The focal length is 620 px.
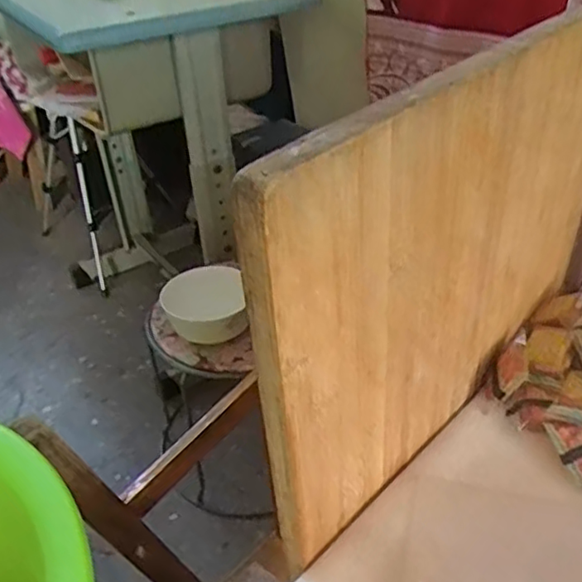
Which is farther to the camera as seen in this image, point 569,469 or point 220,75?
point 220,75

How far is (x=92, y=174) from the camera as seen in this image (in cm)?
141.6

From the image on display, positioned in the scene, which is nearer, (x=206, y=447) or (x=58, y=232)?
(x=206, y=447)

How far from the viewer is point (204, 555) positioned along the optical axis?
0.958 meters

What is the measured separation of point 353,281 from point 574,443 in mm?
249

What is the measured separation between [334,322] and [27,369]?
1052mm

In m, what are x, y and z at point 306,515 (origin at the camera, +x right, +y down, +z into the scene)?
(0.010, 0.138, 0.375)

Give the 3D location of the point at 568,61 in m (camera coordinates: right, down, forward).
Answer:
(0.183, -0.151, 0.408)

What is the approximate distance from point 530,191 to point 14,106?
159.8cm

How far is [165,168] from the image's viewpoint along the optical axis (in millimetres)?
1472

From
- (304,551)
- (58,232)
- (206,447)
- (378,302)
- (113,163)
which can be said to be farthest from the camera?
(58,232)

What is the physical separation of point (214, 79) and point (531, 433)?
700 mm

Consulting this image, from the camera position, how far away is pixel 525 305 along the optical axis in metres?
0.532

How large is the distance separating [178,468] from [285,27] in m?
0.854

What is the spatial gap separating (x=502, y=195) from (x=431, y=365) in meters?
0.125

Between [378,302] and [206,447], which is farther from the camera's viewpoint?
[206,447]

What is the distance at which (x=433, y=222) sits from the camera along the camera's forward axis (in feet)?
1.165

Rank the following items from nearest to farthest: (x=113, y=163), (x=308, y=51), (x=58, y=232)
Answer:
1. (x=308, y=51)
2. (x=113, y=163)
3. (x=58, y=232)

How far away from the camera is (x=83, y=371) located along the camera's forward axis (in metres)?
1.246

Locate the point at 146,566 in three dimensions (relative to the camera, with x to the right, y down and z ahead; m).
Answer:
(-0.164, 0.313, 0.701)

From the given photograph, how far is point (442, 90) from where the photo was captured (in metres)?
0.309

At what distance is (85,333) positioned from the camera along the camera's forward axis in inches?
51.51

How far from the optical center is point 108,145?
134.8 centimetres
